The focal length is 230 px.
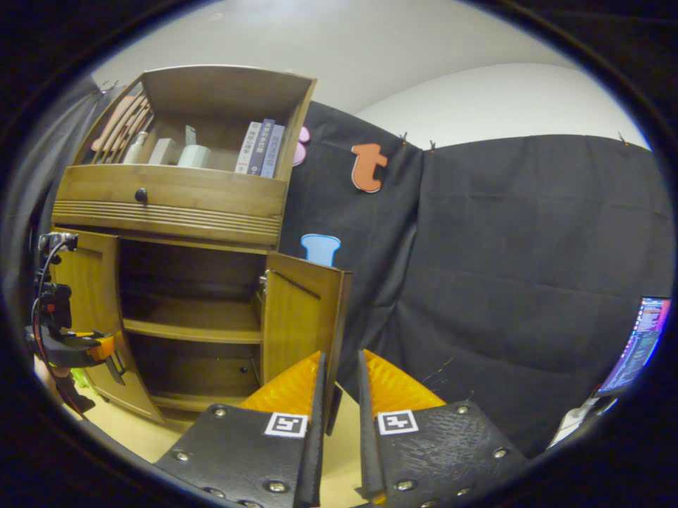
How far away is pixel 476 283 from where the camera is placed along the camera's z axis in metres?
0.64

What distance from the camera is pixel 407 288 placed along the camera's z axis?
877 mm

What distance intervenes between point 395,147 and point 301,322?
3.393 feet

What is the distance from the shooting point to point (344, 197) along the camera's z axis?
2.735 ft

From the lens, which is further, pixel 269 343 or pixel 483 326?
pixel 483 326

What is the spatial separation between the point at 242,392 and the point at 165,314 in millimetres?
339

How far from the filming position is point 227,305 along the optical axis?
565mm

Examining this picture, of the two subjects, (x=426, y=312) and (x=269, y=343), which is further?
(x=426, y=312)

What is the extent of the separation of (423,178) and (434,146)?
0.25m

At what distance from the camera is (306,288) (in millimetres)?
214

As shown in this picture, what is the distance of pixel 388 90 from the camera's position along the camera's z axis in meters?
1.76

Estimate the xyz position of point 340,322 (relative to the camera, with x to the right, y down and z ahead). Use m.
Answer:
(0.001, 0.058, 0.160)

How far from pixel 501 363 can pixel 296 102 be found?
1.10 meters

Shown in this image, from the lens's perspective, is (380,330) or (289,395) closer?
(289,395)

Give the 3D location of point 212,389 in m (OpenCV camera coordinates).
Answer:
(-0.367, 0.441, 0.472)

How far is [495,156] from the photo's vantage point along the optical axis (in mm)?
642

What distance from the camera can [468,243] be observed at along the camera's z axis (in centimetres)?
70.0

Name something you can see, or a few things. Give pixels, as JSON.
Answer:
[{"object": "lit monitor", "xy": [639, 345]}]
